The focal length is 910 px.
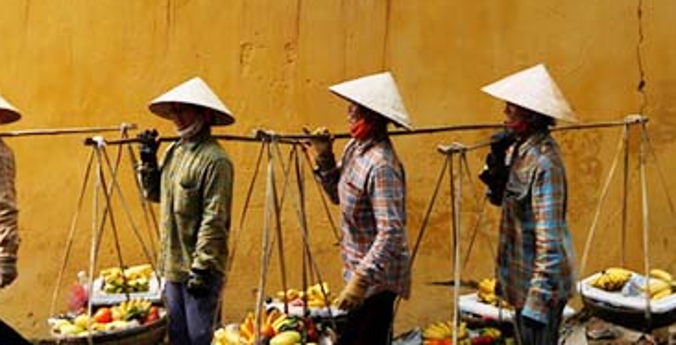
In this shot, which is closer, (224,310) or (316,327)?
(316,327)

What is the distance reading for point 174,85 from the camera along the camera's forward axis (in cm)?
601

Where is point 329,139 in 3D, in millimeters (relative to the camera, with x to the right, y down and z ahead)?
(-41, -163, 4401)

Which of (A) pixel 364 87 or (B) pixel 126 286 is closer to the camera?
(A) pixel 364 87

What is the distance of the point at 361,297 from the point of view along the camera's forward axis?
3997mm

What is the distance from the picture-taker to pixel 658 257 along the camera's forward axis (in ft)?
19.8

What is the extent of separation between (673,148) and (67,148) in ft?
13.2

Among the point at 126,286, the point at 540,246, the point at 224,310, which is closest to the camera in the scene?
the point at 540,246

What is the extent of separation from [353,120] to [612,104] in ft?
8.16

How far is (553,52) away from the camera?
5.96 metres

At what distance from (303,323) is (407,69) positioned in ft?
7.25

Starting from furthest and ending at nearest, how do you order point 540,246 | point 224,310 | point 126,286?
point 224,310 > point 126,286 > point 540,246

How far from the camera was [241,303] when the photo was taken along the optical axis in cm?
611

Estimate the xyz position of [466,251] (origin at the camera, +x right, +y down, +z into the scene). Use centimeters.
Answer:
(85, 52, 607)

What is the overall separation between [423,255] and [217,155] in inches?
85.0

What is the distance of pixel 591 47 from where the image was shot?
5947 mm

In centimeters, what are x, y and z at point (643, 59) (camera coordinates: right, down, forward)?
(200, -74, 595)

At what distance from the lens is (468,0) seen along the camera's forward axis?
5.97m

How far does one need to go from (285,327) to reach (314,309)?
40 cm

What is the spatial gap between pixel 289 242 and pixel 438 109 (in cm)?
133

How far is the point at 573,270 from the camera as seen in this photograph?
4184 mm

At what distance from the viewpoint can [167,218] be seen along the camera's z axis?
179 inches

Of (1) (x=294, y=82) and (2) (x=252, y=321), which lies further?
(1) (x=294, y=82)
